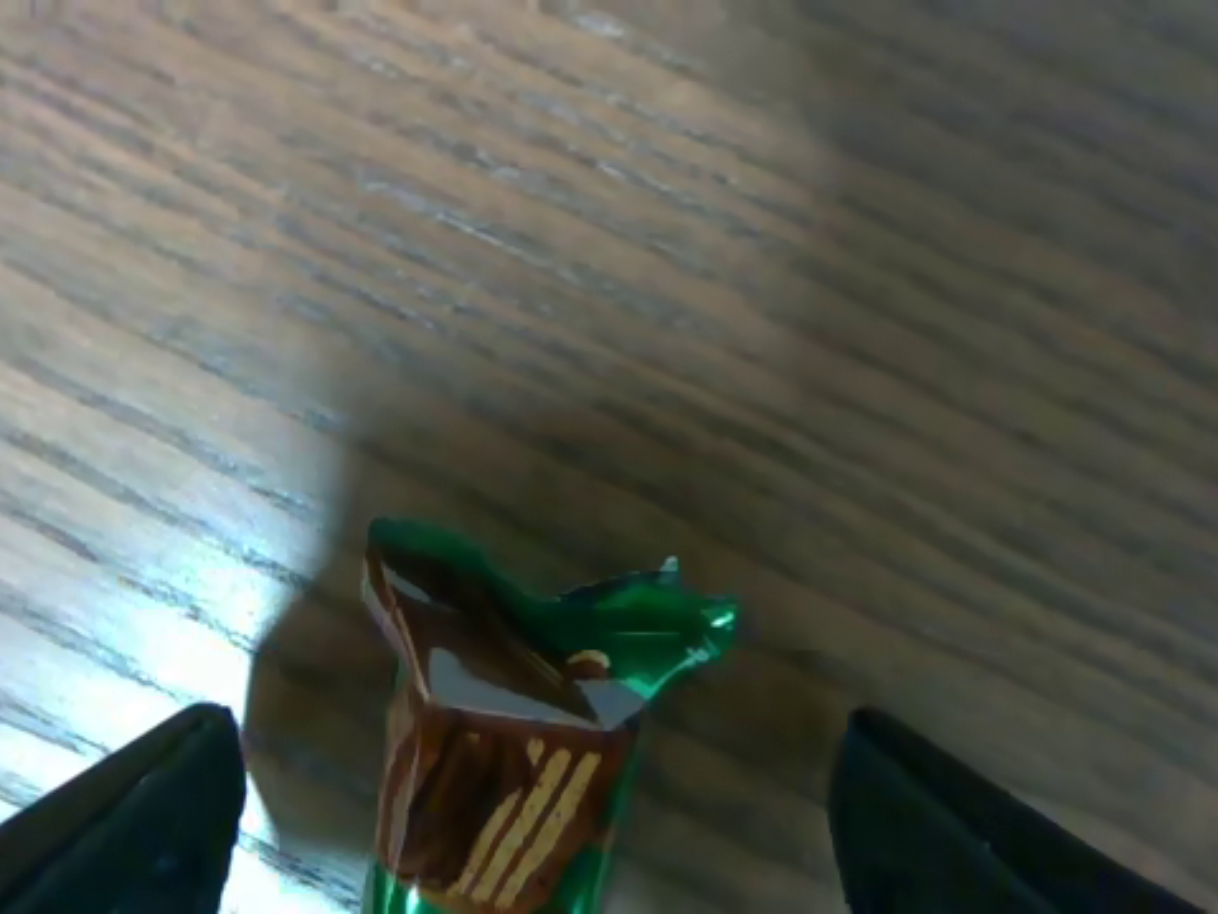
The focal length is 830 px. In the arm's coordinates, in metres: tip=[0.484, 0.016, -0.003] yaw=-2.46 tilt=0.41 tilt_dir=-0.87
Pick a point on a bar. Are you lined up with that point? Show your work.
Bar: pixel (498, 750)
Going straight down, the gripper lands at: (520, 750)
Error right in the picture ~ -0.001 m
Error up in the picture ~ 0.006 m
Picture right, in the arm's axes = (cos(yaw), sin(yaw)) = (cos(-2.46), sin(-2.46)) = (-0.777, -0.630)
Picture up, in the arm's axes = (-sin(yaw), cos(yaw)) = (0.630, -0.777)
Move = error right * picture right + error up * picture up = -0.001 * (-0.777, -0.630) + 0.006 * (0.630, -0.777) = (0.005, -0.004) m
Goal = tip + move = (0.484, 0.016) + (0.005, -0.004) = (0.489, 0.012) m
Length of the move = sqrt(0.005**2 + (-0.004)**2) = 0.006 m
Lined up (within 0.02 m)? 0.006 < 0.02, so yes
